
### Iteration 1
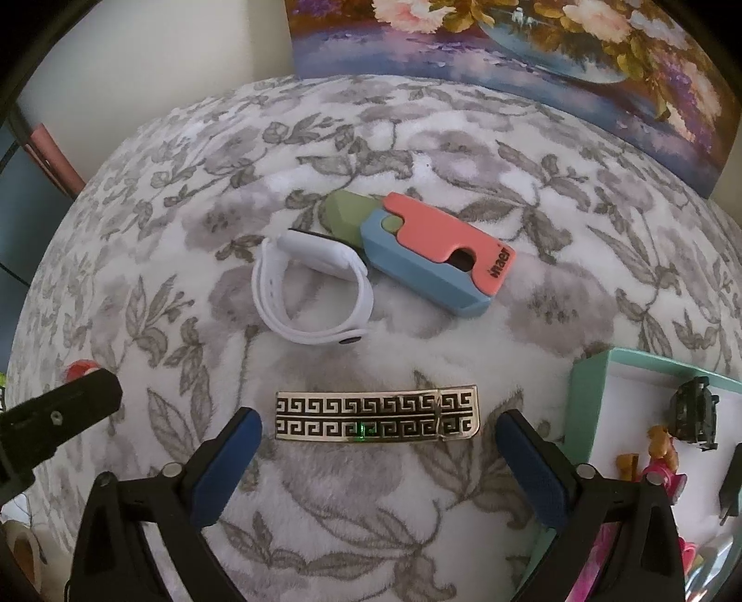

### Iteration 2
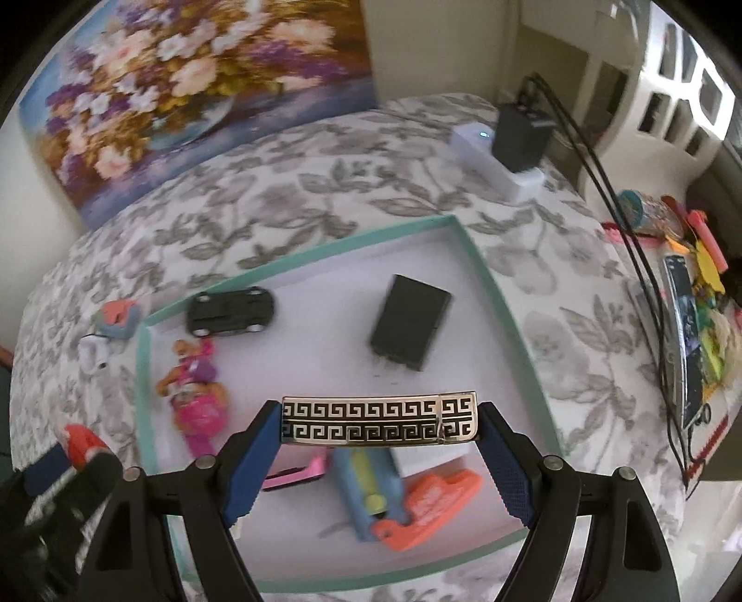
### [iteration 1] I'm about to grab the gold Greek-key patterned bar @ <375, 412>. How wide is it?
2.1 cm

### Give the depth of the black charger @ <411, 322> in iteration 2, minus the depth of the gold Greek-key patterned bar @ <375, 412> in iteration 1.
6.5 cm

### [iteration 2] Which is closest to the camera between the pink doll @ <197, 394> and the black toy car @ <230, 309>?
the pink doll

